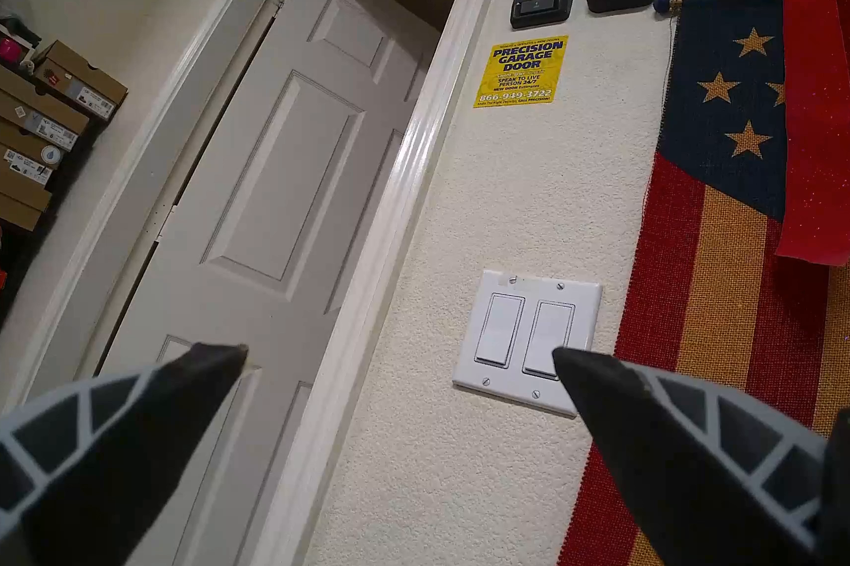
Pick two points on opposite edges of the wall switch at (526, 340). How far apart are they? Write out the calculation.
Real size ≈ 11.2 cm
Endpoints: (511, 401), (542, 278)
Apparent size = √((542 − 511)² + (401 − 278)²) = 127 px
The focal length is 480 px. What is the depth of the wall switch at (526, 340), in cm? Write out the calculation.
Depth = focal length × real size / apparent size = 480 × 11.2 / 127 = 42.3 cm
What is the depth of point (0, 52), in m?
1.09
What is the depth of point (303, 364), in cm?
125.2
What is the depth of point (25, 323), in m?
1.04
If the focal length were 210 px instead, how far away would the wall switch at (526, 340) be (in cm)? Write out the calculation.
Depth = focal length × real size / apparent size = 210 × 11.2 / 127 = 18.5 cm
